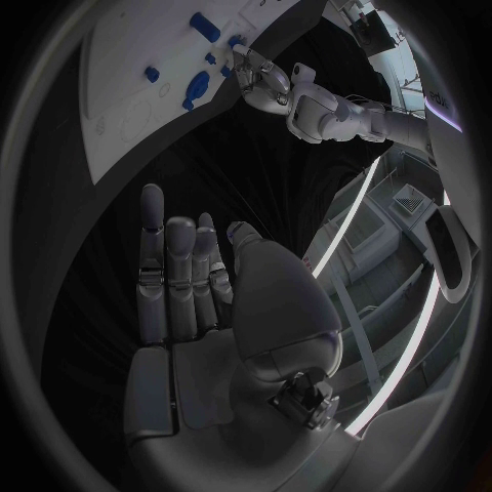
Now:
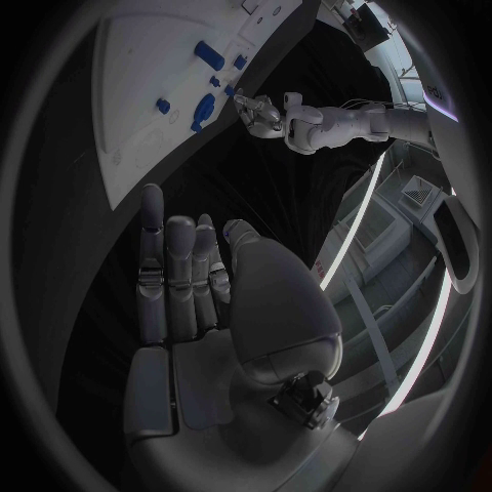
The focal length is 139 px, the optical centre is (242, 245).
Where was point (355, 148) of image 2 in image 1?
[351, 147]
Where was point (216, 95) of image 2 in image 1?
[212, 74]
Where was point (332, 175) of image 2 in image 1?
[325, 173]
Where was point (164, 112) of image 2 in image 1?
[152, 80]
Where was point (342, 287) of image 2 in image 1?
[329, 284]
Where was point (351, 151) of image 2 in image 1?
[344, 151]
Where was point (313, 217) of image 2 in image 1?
[303, 213]
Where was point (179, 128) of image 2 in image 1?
[170, 103]
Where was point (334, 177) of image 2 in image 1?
[327, 175]
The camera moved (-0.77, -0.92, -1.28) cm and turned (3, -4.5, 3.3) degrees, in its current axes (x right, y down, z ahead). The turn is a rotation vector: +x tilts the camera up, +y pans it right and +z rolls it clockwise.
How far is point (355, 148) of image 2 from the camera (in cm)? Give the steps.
Same point in image 1: (351, 147)
Lens distortion: too large to triangulate
Estimated depth ≈ 100.3 cm
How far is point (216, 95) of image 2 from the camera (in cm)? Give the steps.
Same point in image 1: (212, 74)
Lens distortion: too large to triangulate
Estimated depth ≈ 26.5 cm
